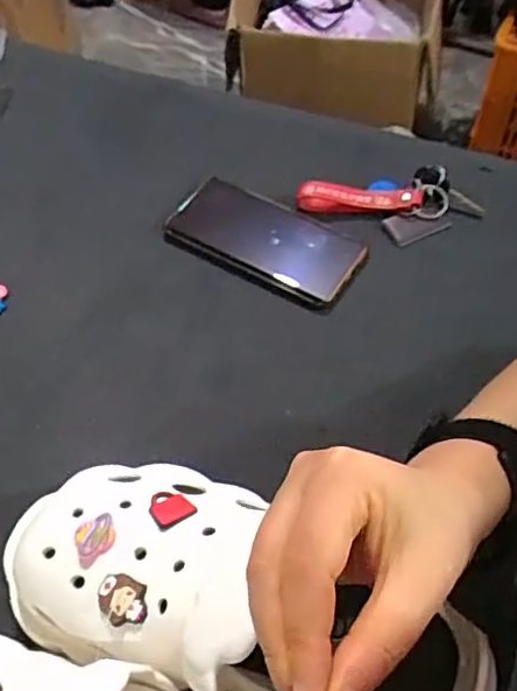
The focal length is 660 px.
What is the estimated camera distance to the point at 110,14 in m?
2.107

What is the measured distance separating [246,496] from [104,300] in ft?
0.749

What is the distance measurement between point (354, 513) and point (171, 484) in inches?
6.85

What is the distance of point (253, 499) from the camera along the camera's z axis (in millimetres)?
377

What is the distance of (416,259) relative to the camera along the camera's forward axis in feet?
1.778

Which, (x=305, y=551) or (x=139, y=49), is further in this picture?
(x=139, y=49)

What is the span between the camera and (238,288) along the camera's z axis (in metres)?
0.524

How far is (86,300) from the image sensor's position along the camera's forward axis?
53.0 centimetres

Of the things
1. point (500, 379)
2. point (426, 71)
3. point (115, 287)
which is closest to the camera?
point (500, 379)

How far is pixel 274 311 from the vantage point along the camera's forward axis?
0.508m

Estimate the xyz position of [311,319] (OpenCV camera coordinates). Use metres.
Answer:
(0.040, -0.019, 0.505)

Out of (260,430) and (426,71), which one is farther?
(426,71)

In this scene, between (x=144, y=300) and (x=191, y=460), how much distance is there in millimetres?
143

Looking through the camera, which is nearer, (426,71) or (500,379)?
(500,379)

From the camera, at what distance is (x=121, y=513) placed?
14.07 inches

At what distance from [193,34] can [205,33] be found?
40 millimetres

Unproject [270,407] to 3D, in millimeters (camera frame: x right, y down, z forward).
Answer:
(9, 44, 467)

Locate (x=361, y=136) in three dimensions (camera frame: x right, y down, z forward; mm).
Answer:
(97, -196, 631)

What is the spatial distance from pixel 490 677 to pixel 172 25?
7.260 ft

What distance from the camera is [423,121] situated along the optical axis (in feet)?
5.965

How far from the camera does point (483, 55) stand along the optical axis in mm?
2027

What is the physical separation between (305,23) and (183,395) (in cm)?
136.4

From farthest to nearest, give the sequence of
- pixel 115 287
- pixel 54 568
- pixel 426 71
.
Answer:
1. pixel 426 71
2. pixel 115 287
3. pixel 54 568
